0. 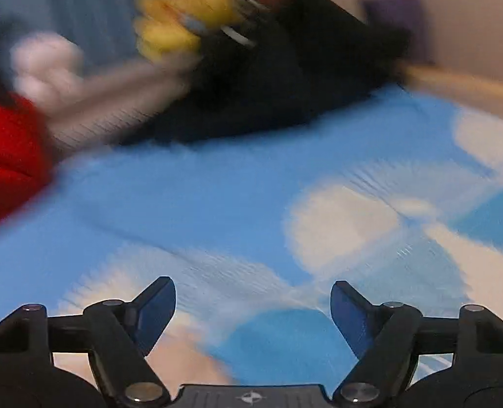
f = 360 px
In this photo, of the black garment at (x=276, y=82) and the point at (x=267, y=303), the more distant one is the black garment at (x=276, y=82).
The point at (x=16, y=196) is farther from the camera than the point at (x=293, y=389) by five hundred one millimetres.
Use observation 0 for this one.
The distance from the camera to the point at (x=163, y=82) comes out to one thousand forty-eight millimetres.
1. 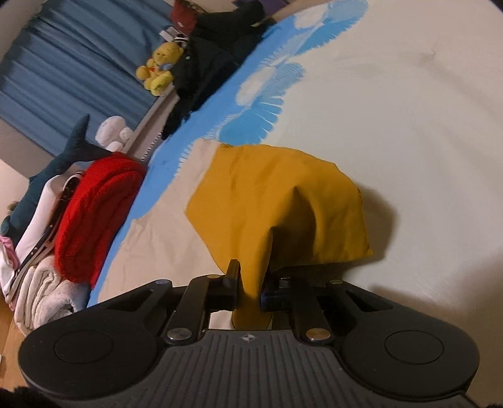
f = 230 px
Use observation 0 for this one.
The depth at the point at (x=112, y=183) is six hundred forty-four millimetres.
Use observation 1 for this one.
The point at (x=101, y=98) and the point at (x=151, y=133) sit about nine hundred thirty-one millimetres from each other.
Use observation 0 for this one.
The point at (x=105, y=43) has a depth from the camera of one thousand five hundred seventeen millimetres.
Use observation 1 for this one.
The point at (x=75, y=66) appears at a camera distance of one thousand two hundred ninety-nine millimetres.
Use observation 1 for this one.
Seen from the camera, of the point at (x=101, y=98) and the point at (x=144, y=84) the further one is the point at (x=101, y=98).
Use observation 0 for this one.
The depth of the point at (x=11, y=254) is four hundred eighty-five millimetres.
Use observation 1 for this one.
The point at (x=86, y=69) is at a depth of one thousand three hundred fifty-eight millimetres.
